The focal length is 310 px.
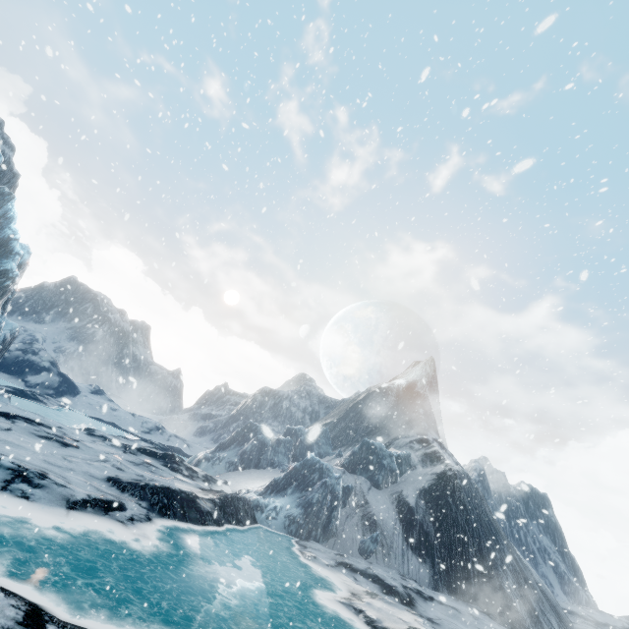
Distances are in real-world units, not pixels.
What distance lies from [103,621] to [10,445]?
12132 millimetres

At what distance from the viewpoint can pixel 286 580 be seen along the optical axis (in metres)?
14.1

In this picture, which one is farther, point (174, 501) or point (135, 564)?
point (174, 501)

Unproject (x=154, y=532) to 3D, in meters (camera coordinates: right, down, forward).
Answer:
(-6.22, 8.47, 12.24)

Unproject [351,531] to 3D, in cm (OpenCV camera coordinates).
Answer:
(306, 1801, 2614)

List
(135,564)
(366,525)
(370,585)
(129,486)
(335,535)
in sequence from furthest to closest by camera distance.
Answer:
1. (366,525)
2. (335,535)
3. (370,585)
4. (129,486)
5. (135,564)

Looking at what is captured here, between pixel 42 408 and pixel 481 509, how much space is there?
47504mm

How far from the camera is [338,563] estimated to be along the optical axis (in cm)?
1906

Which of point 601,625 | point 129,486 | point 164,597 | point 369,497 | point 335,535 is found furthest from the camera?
point 601,625

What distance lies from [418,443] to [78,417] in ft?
147

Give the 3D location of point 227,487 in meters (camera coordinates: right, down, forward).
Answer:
(-8.34, 16.63, 30.16)

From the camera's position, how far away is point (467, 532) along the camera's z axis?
28.0 m

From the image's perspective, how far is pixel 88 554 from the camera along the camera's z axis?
886cm

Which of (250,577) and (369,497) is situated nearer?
(250,577)

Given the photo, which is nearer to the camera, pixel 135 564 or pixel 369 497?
pixel 135 564

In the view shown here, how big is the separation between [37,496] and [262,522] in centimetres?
1608

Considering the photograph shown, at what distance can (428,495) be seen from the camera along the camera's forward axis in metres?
31.2

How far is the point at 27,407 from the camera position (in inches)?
1244

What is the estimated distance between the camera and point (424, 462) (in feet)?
125

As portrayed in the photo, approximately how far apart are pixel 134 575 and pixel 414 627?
11091 millimetres

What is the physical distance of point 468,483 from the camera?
1297 inches

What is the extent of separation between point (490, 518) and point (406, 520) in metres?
9.75

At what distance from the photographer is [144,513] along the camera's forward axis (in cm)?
1331
